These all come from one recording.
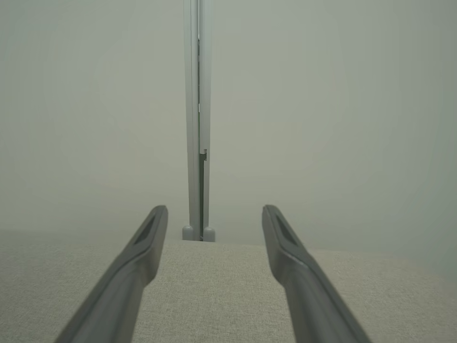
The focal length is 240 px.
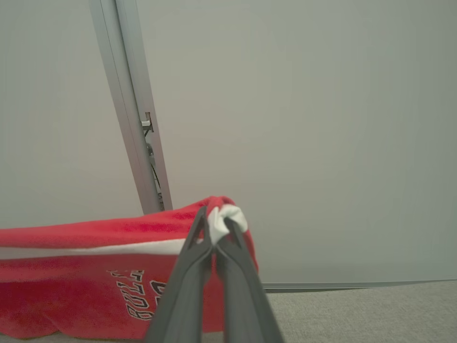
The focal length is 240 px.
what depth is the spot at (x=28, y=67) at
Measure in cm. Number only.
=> 38.2
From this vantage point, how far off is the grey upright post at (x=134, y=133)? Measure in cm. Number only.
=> 43.5
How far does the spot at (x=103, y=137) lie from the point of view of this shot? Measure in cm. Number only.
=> 43.3
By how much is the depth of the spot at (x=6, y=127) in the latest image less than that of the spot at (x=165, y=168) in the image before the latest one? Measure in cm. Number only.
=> 32.7
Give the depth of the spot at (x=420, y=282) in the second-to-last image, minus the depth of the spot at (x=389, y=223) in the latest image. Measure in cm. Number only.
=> -13.5
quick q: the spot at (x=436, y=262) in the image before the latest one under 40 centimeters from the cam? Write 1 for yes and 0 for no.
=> 0
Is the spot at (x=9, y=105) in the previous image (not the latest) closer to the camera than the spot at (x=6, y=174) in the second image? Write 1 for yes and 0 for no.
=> 0
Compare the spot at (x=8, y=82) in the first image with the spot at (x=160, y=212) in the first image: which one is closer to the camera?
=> spot at (x=160, y=212) in the first image
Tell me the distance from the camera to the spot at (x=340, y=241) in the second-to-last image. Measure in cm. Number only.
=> 76.8
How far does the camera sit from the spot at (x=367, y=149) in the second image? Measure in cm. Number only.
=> 44.7
